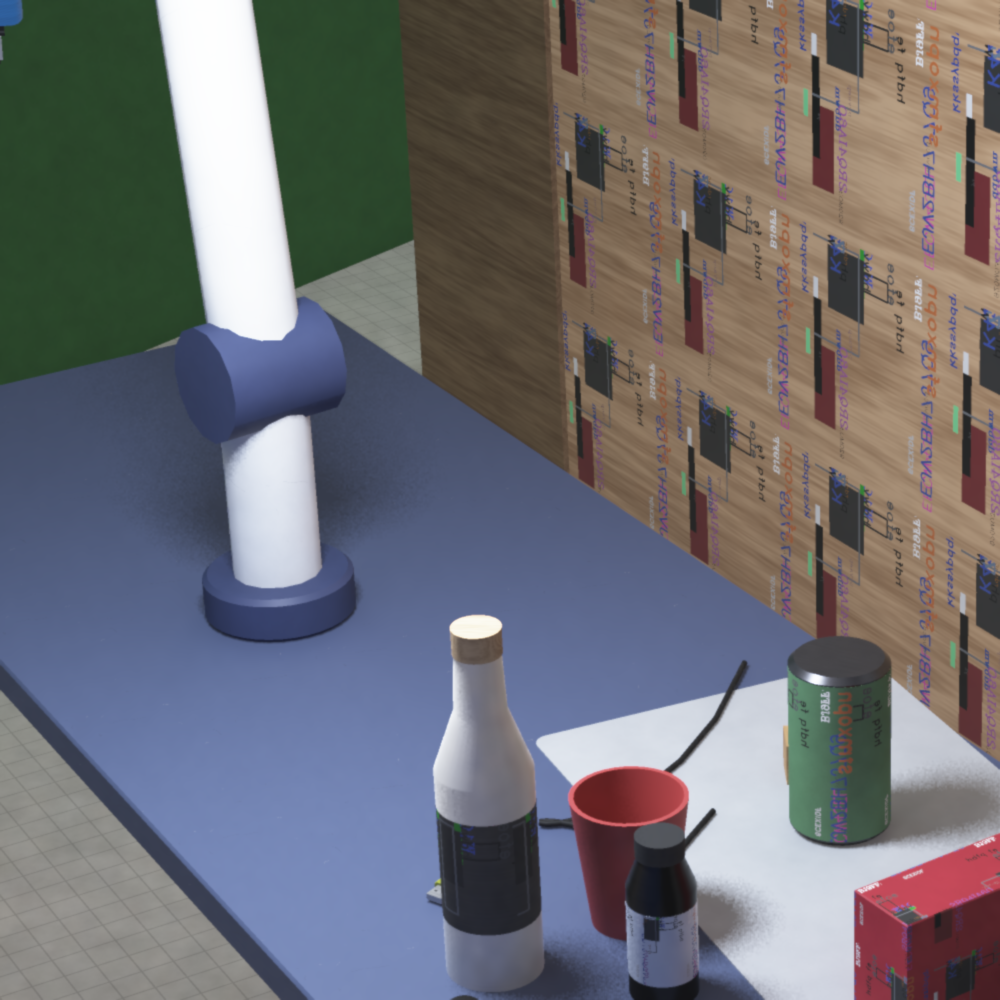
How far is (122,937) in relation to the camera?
358.1 centimetres

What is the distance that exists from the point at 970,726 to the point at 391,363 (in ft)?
2.022

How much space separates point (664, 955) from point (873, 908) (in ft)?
0.420

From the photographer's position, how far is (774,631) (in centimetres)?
231.2

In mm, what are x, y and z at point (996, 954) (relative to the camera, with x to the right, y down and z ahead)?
(291, 266, 1842)

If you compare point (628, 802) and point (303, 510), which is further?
point (303, 510)

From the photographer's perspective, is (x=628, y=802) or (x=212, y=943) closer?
(x=628, y=802)

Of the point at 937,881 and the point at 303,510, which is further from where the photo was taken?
the point at 303,510

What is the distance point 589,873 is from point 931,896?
0.731 feet

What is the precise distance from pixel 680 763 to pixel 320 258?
3.472 metres

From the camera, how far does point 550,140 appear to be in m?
4.479

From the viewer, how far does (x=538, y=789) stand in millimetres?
2116

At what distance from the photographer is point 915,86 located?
2.483 metres

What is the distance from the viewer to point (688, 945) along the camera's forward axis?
1857mm

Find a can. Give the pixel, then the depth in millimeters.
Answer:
(839, 740), 1991 millimeters

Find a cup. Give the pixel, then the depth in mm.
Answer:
[613, 829], 1895 mm

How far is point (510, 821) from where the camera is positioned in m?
1.850

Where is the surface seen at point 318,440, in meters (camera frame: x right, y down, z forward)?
(-0.155, -0.051, 2.681)

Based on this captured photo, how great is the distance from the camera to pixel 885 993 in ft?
6.008
